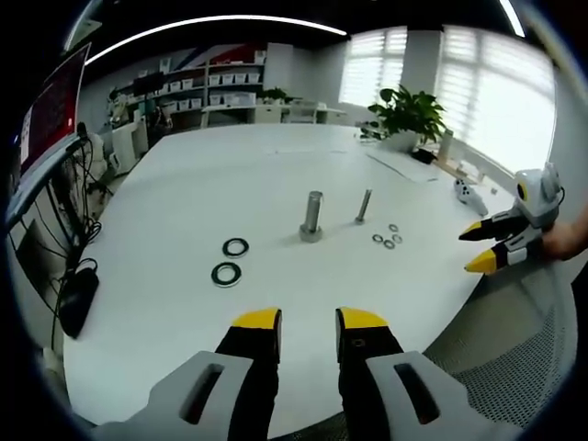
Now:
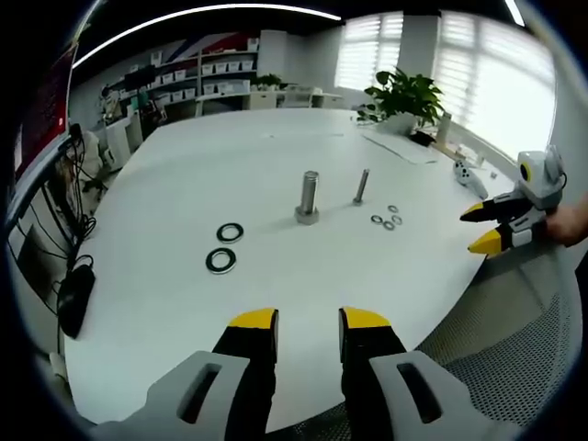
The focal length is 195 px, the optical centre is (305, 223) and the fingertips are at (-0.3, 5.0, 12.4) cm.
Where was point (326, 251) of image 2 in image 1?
[329, 268]
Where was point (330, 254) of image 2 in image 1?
[332, 272]
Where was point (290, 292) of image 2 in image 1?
[294, 306]
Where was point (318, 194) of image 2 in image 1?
[322, 213]
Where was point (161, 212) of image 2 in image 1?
[166, 223]
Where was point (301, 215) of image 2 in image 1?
[305, 233]
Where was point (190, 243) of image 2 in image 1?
[196, 256]
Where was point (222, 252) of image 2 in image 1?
[228, 266]
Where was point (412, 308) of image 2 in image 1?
[412, 321]
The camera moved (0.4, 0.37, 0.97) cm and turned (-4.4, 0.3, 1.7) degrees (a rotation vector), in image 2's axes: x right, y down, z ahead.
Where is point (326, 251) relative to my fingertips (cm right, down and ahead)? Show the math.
In image 1: (329, 268)
Lens distortion: small
Without the rotation = (329, 268) rotated by (4.4, -0.3, -1.7) degrees = (329, 252)
Shift in x = 329 - 326 = 3 px, too small to triangulate
Depth by eye ≈ 22.8 cm
Right of the camera = (x - centre x) · depth / focal length = (326 - 305) · 22.8 / 195 = 2.5 cm
Down from the camera = (y - centre y) · depth / focal length = (251 - 223) · 22.8 / 195 = 3.3 cm
From the fingertips = (right, down, depth) - fingertips = (2.5, 3.3, 22.8) - (-0.3, 5.0, 12.4) = (2.8, -1.7, 10.4) cm
Is that point where the fingertips would close? no
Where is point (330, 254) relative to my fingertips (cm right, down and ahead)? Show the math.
In image 1: (332, 272)
Lens distortion: small
Without the rotation = (332, 272) rotated by (4.4, -0.3, -1.7) degrees = (332, 256)
Shift in x = 332 - 330 = 2 px, too small to triangulate
Depth by eye ≈ 22.3 cm
Right of the camera = (x - centre x) · depth / focal length = (330 - 305) · 22.3 / 195 = 2.9 cm
Down from the camera = (y - centre y) · depth / focal length = (254 - 223) · 22.3 / 195 = 3.5 cm
From the fingertips = (right, down, depth) - fingertips = (2.9, 3.5, 22.3) - (-0.3, 5.0, 12.4) = (3.2, -1.5, 9.9) cm
Is that point where the fingertips would close? no
